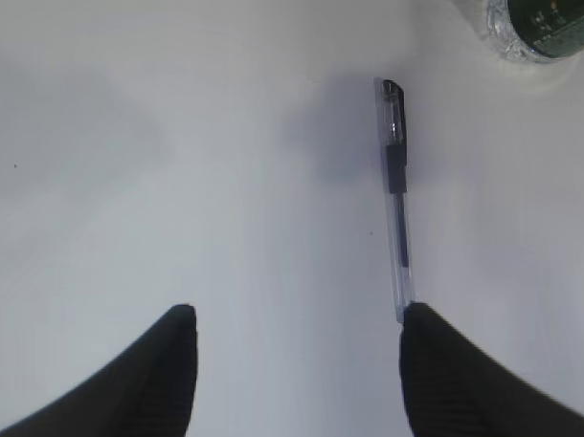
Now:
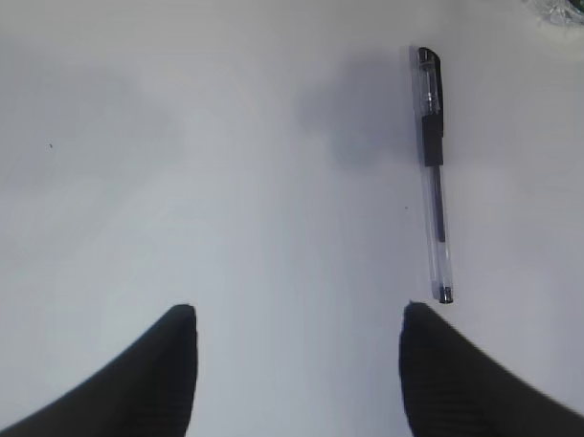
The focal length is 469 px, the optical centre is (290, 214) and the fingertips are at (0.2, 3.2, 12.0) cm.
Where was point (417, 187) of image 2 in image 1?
[383, 211]
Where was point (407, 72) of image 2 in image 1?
[373, 101]
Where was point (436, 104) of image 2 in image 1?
[399, 134]
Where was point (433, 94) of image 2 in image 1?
[397, 124]
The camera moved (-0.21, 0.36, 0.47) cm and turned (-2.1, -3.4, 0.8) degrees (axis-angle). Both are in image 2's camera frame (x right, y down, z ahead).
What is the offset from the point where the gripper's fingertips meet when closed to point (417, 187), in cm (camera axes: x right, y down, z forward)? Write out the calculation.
In image 1: (383, 211)
Lens distortion: small
Without the rotation = (383, 211) rotated by (2.1, 3.4, -0.8) degrees = (412, 192)
Shift in x = 412 - 417 = -5 px, too small to triangulate
Depth ≈ 28.3 cm
Right of the camera = (x - centre x) * depth / focal length = (417 - 290) * 28.3 / 469 = 7.7 cm
Down from the camera = (y - centre y) * depth / focal length = (187 - 214) * 28.3 / 469 = -1.6 cm
Offset = (right, down, depth) - fingertips = (7.7, -1.6, 28.3) - (0.2, 3.2, 12.0) = (7.5, -4.8, 16.3) cm
If I closed now, would that point be between the fingertips? no
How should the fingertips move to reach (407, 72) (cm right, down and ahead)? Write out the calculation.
In image 1: (373, 101)
Lens distortion: small
Without the rotation = (373, 101) rotated by (2.1, 3.4, -0.8) degrees = (401, 80)
Shift in y = 80 - 72 = 8 px, too small to triangulate
Depth ≈ 27.8 cm
Right of the camera = (x - centre x) * depth / focal length = (407 - 290) * 27.8 / 469 = 6.9 cm
Down from the camera = (y - centre y) * depth / focal length = (72 - 214) * 27.8 / 469 = -8.4 cm
Offset = (right, down, depth) - fingertips = (6.9, -8.4, 27.8) - (0.2, 3.2, 12.0) = (6.7, -11.6, 15.8) cm
If I closed now, would that point be between the fingertips? no
